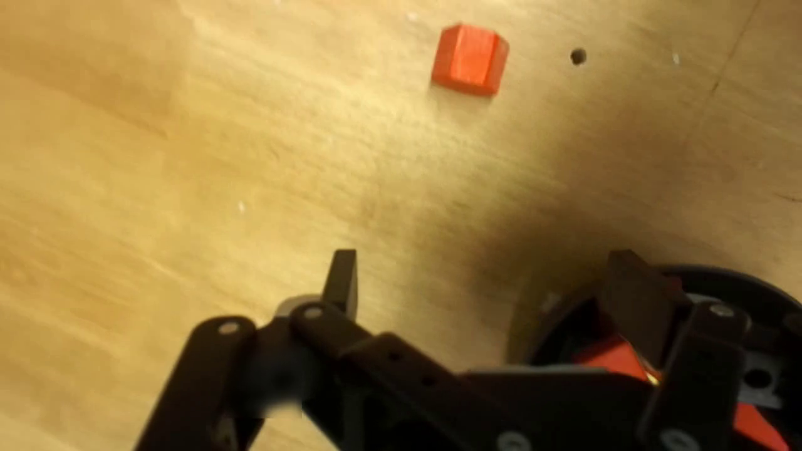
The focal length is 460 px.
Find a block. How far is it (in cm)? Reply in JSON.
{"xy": [470, 62], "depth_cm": 24.6}
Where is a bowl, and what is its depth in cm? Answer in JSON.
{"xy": [743, 279], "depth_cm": 22.1}
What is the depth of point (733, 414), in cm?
7.5
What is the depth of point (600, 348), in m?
0.243
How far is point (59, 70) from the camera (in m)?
0.298
